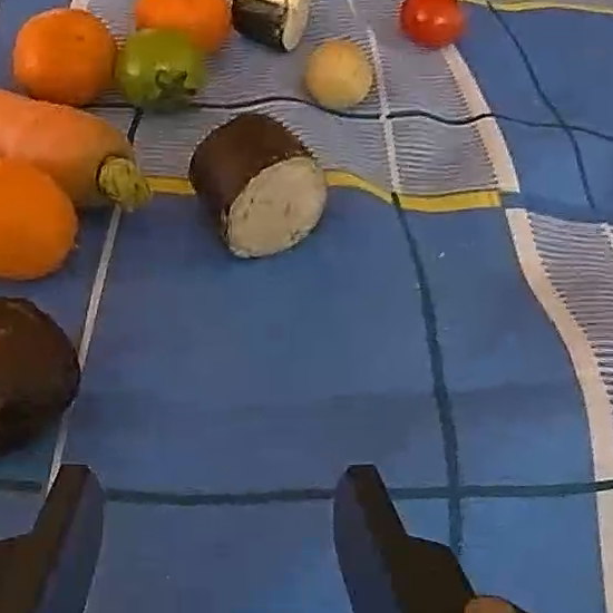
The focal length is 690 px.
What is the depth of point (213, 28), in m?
0.256
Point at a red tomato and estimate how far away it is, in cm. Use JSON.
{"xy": [429, 17], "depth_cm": 26.9}
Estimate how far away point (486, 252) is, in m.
0.200
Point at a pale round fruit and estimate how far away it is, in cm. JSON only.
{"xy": [339, 74], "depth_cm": 23.9}
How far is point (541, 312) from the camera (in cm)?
18.4
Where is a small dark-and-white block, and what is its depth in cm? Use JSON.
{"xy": [272, 8], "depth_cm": 25.8}
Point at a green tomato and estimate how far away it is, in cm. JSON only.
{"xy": [161, 68], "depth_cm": 23.2}
